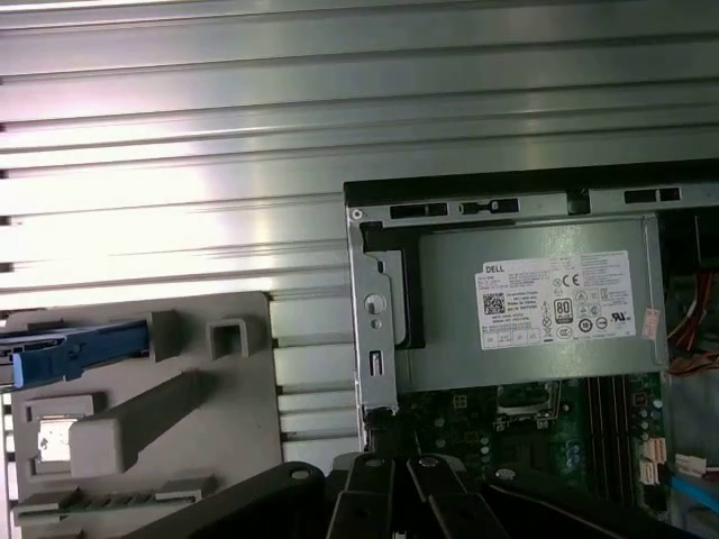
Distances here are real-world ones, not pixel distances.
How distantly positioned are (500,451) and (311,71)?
35.2 cm

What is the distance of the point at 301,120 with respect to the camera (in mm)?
377

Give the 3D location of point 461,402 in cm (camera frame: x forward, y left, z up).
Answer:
(34.5, -7.9, -9.9)

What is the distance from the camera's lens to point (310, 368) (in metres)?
0.37

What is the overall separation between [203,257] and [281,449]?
17.3 cm

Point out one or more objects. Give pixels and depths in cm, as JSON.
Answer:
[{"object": "disk", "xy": [80, 349], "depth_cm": 24.8}]

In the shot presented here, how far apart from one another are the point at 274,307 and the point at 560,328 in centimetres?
23.0

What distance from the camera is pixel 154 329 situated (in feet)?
1.08

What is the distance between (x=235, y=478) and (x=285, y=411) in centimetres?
6.8

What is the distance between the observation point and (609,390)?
0.35 meters

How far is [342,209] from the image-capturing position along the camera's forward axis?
37.5cm

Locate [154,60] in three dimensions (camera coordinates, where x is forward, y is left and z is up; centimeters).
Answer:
(37.7, 17.6, 18.4)

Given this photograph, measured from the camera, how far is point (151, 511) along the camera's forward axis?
0.36 metres

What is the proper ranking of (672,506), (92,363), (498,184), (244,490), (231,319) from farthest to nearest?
(672,506), (231,319), (92,363), (498,184), (244,490)

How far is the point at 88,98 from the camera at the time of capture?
0.38 metres

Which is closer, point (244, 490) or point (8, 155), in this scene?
point (244, 490)

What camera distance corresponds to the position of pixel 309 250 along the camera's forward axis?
374 mm

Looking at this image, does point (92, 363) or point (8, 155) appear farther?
point (8, 155)
